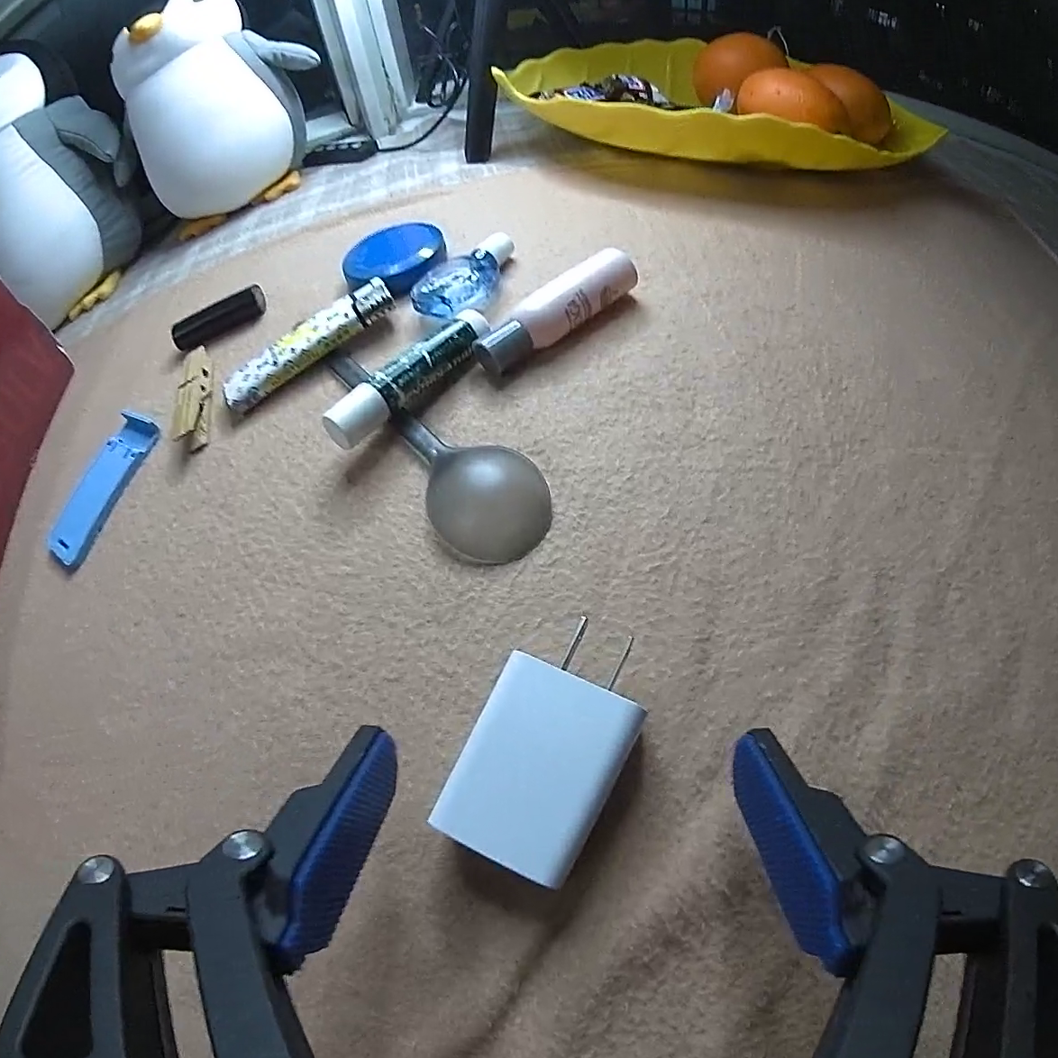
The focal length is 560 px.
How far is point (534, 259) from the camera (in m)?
0.22
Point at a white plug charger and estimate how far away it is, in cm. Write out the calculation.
Location: (526, 789)
Edge pixels: (482, 709), (616, 776)
Size in pixels = sqrt((616 - 482)^2 + (776 - 709)^2) = 150 px
True size ≈ 3.4 cm
Depth = focal length * true size / size in pixels = 560 * 3.4 / 150 = 12.7 cm
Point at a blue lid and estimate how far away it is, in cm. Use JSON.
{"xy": [402, 252], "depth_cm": 21.5}
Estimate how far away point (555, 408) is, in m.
0.19
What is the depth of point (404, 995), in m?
0.12
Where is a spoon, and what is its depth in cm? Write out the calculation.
Location: (487, 501)
Edge pixels: (425, 497), (529, 459)
Size in pixels = sqrt((529 - 425)^2 + (497 - 459)^2) = 111 px
True size ≈ 3.4 cm
Depth = focal length * true size / size in pixels = 560 * 3.4 / 111 = 17.2 cm
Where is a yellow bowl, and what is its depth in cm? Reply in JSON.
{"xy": [702, 134], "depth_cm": 21.0}
